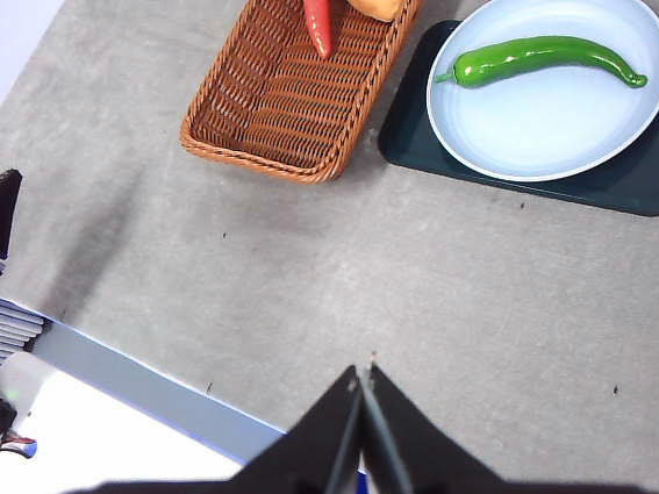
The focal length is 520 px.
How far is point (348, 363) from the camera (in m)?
0.457
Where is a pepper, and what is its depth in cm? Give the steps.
Location: (539, 58)
Edge pixels: (455, 62), (625, 62)
Size in the image = 625 - 455 = 170 px
Actual size ≈ 14.2 cm
Distance = focal length * actual size / size in the image = 520 * 14.2 / 170 = 43.4 cm
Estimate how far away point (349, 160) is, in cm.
52.6
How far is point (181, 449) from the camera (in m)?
0.489
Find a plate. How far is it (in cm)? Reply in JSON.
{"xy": [528, 135], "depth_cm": 46.4}
